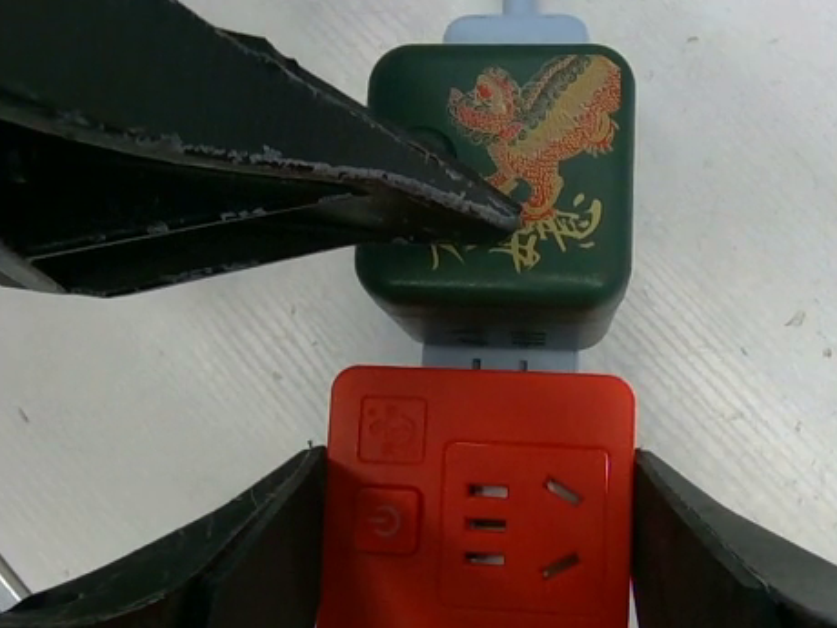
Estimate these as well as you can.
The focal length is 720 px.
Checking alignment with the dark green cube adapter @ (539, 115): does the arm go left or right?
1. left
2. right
2. right
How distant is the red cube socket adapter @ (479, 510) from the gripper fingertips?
1.7 cm
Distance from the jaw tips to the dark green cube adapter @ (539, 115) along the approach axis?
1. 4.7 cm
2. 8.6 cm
1. 4.7 cm
